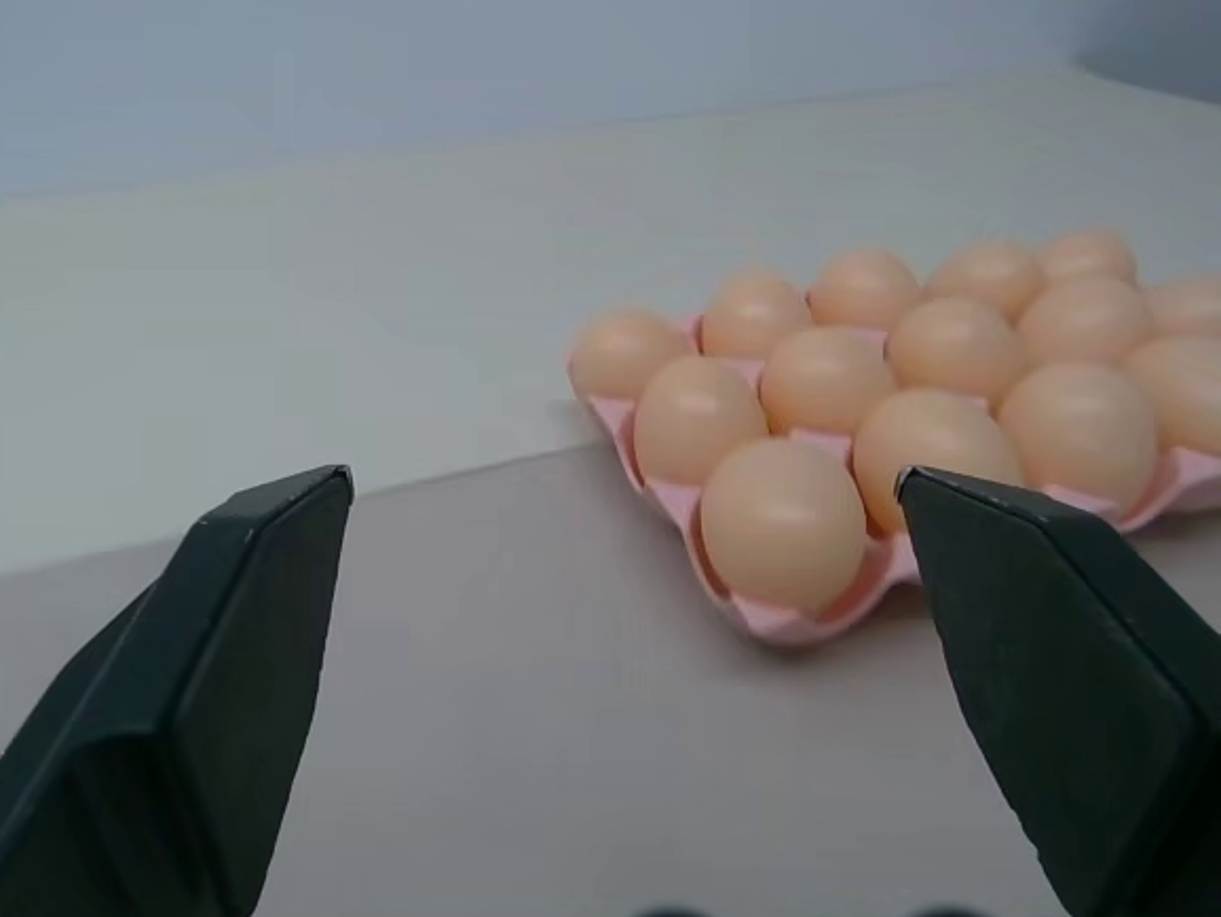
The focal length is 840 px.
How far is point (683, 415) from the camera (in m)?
0.236
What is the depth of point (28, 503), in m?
0.267
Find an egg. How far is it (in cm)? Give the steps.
Position in the image: (782, 512)
Edge pixels: (702, 502), (864, 543)
Size in pixels = sqrt((864 - 702)^2 + (543 - 502)^2) = 167 px
Real size ≈ 4.1 cm
Depth = focal length * real size / size in pixels = 840 * 4.1 / 167 = 20.6 cm
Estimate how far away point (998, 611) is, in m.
0.082
